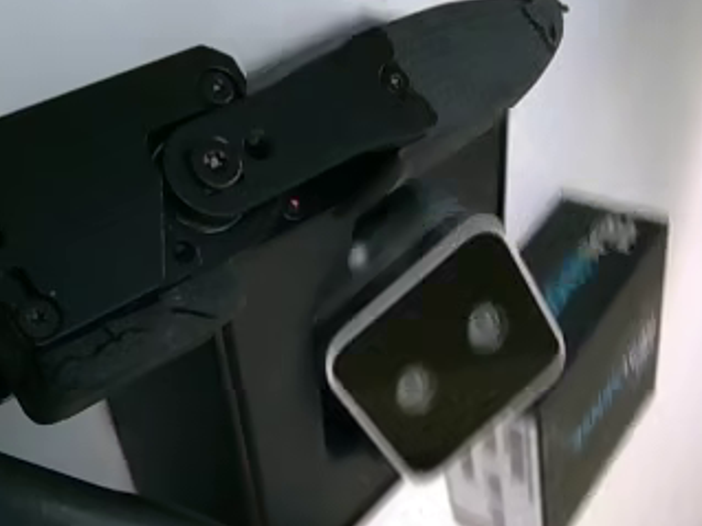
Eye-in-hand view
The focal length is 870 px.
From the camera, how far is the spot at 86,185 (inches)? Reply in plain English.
From the viewpoint of this photo, the spot at 86,185 is 3.3 in away.
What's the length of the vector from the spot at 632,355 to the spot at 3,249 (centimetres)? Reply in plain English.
The distance separating the spot at 632,355 and the spot at 3,249 is roughly 27.0 cm.
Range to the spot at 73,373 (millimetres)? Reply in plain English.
The estimated depth of the spot at 73,373 from the camera is 81 mm.
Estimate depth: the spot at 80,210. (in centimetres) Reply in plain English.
Seen from the camera, the spot at 80,210 lies at a depth of 8.2 cm.
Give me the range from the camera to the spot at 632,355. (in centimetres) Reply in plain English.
The spot at 632,355 lies at roughly 31.1 cm from the camera.
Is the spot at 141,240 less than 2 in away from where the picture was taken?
no
